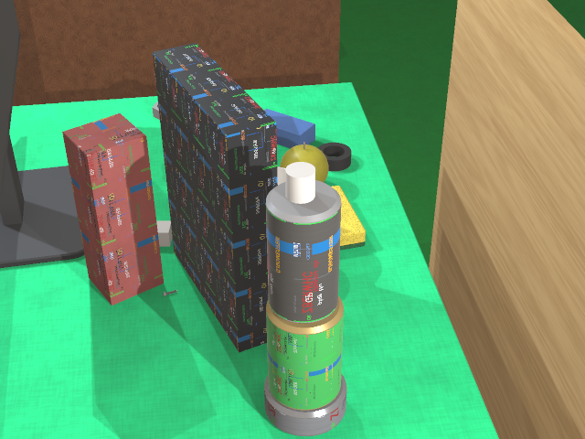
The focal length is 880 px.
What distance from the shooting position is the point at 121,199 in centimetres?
99.0

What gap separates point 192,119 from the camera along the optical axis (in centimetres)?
91.1

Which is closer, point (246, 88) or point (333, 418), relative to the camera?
point (333, 418)

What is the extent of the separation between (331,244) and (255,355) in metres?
0.264

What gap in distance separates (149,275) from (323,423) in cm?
30.8

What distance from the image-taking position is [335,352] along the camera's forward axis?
0.845 m

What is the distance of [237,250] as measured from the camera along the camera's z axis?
0.910 m

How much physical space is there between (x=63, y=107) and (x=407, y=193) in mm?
1601

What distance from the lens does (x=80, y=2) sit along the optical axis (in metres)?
1.567

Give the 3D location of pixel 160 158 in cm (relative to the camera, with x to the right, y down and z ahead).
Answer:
(-20.0, -9.2, 133.1)

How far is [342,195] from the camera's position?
3.946 ft

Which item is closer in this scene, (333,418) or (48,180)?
(333,418)

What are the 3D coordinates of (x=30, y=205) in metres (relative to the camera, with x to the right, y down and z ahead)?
(-0.363, -0.020, 1.215)

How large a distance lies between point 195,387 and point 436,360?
26.7cm

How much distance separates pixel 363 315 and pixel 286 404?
20.2 cm

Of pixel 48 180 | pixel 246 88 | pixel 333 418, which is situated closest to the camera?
pixel 333 418

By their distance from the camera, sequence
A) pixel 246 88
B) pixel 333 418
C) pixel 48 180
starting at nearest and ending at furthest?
pixel 333 418 → pixel 48 180 → pixel 246 88

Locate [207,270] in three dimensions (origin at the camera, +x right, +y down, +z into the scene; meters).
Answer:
(-0.097, 0.058, 1.016)

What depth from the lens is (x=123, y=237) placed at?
101.8 cm

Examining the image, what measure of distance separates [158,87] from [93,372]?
0.326m

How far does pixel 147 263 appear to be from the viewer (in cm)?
106.0

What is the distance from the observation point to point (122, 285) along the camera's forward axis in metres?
1.052
